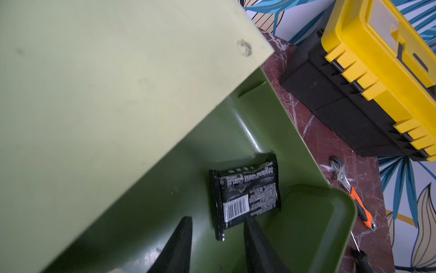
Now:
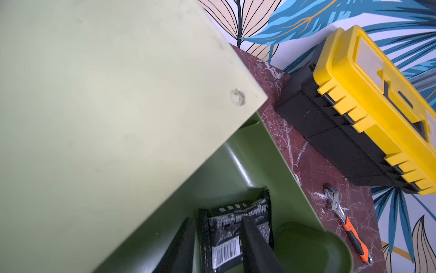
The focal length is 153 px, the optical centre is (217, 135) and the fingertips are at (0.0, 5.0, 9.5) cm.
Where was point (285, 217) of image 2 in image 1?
[292, 180]
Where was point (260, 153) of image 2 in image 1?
[266, 115]
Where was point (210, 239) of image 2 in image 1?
[221, 196]
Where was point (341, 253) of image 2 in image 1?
[345, 206]
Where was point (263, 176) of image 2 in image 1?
[270, 142]
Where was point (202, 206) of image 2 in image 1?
[212, 168]
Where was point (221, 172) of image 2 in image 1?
[229, 138]
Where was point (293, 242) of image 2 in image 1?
[300, 201]
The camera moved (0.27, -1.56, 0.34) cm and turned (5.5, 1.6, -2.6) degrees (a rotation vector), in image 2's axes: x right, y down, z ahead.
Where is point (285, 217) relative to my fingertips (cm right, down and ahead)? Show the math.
Match in image 1: (292, 180)
Lens distortion: small, but non-square pixels can throw off triangulation
Estimated depth ≈ 15.8 cm
Right of the camera ≈ 7.1 cm
Down from the camera ≈ 7.9 cm
From the fingertips = (right, down, depth) - fingertips = (7.1, 7.9, 15.8) - (0.0, 5.0, 9.5) = (7.1, 2.9, 6.3) cm
Between the fingers? no
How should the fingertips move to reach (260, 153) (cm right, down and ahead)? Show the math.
Match in image 1: (266, 115)
Lens distortion: small, but non-square pixels can throw off triangulation
Estimated depth ≈ 13.8 cm
Right of the camera = (x - centre x) * depth / focal length = (260 - 217) * 13.8 / 153 = 3.9 cm
Down from the camera = (y - centre y) * depth / focal length = (153 - 135) * 13.8 / 153 = 1.6 cm
From the fingertips = (right, down, depth) - fingertips = (3.9, 1.6, 13.8) - (0.0, 5.0, 9.5) = (3.9, -3.4, 4.3) cm
Between the fingers? no
